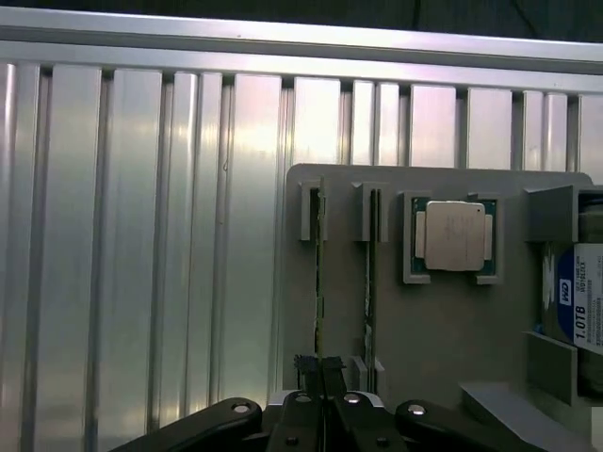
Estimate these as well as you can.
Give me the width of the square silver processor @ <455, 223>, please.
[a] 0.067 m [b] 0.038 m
b

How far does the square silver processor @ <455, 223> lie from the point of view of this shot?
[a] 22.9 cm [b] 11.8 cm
a

